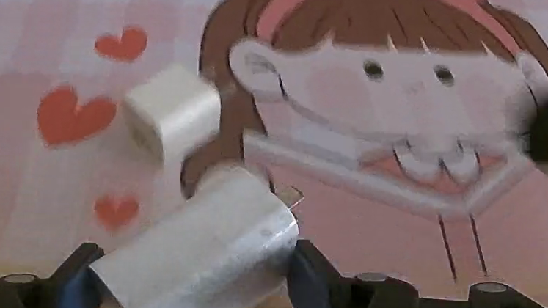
Operator: Tell me if the smaller white plug located at <173, 114> would slide into a 2.2 centimetres opening without touching the sides. Write 1 for yes and 0 for no.
Robot: 0
Operator: What's the camera's distance to the large white charger plug located at <198, 269> in cm?
Robot: It's about 12.4 centimetres away.
Operator: How much distance lies between the smaller white plug located at <173, 114> and the large white charger plug located at <198, 269>, point to point in cm?
Robot: Somewhere around 8.0 centimetres.
Operator: From the camera, how far is the smaller white plug located at <173, 114> in cm?
Robot: About 19.4 centimetres.
